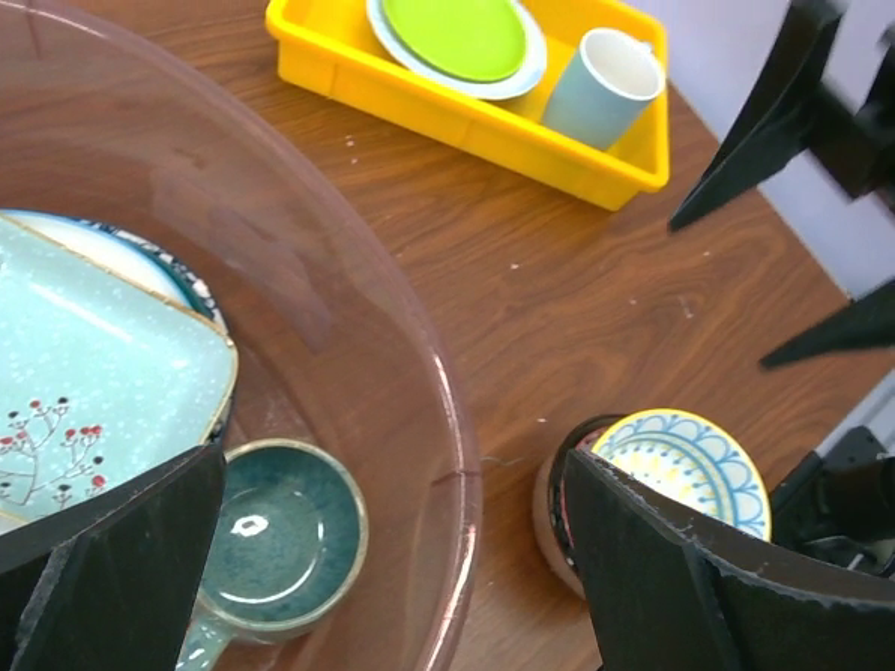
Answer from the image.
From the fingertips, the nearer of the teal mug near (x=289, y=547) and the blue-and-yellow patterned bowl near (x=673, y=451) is the teal mug.
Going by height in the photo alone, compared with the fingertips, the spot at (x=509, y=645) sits lower.
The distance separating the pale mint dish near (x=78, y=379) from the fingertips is 24 centimetres.
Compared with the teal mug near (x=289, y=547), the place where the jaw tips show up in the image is higher.
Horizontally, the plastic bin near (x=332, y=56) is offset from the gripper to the left.
